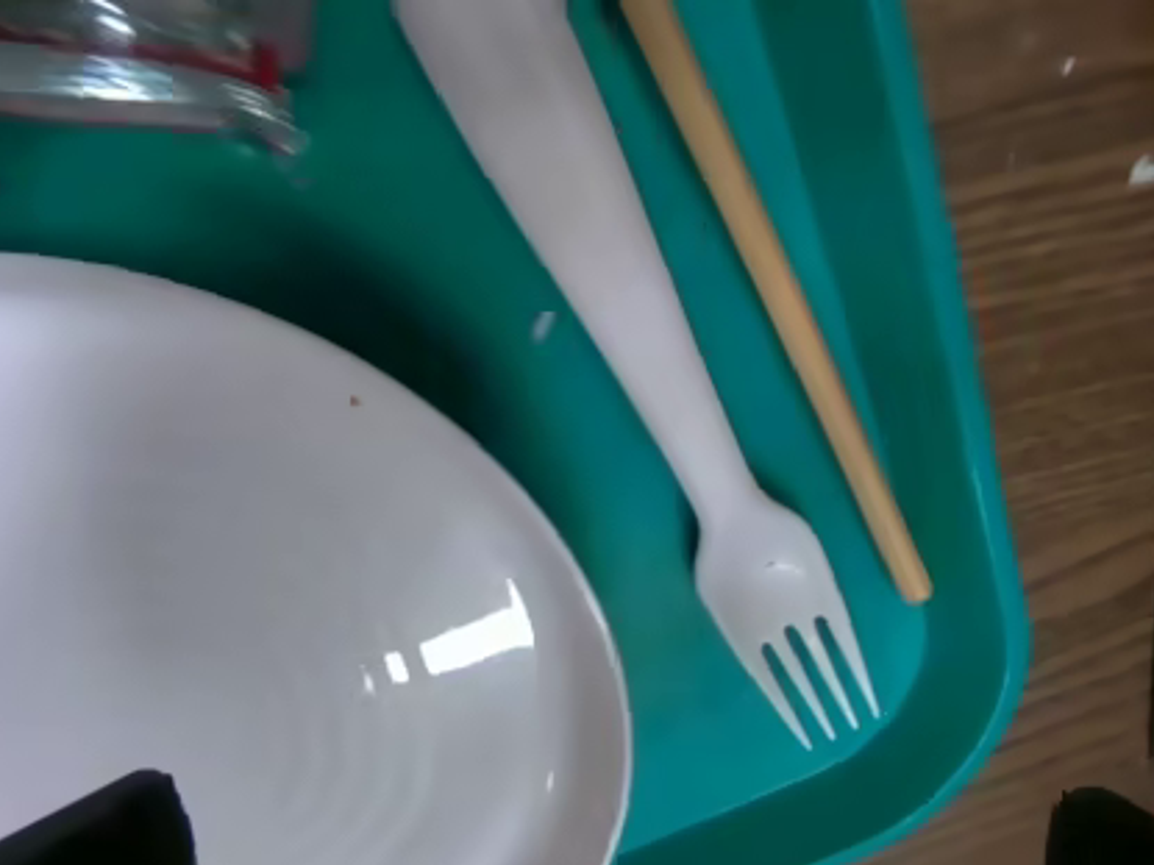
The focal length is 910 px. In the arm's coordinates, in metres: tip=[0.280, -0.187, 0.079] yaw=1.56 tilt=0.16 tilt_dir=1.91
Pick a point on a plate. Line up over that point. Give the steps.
Plate: at (126, 546)
Spot straight below the gripper: (556, 549)
Gap right in the picture ≈ -0.075 m
Gap up in the picture ≈ -0.002 m
Picture right, in the arm's axes = (cos(yaw), sin(yaw)) = (cos(1.56), sin(1.56)) = (0.011, 1.000)
Picture up, in the arm's axes = (-sin(yaw), cos(yaw)) = (-1.000, 0.011)
Move = gap right × picture right + gap up × picture up = -0.075 × (0.011, 1.000) + (-0.002) × (-1.000, 0.011) = (0.001, -0.075) m
Goal = tip + move = (0.280, -0.187) + (0.001, -0.075) = (0.281, -0.262) m
Distance to move = √(0.001² + (-0.075)²) = 0.075 m
Already lined up (within 0.02 m)? 0.075 ≥ 0.02, so no
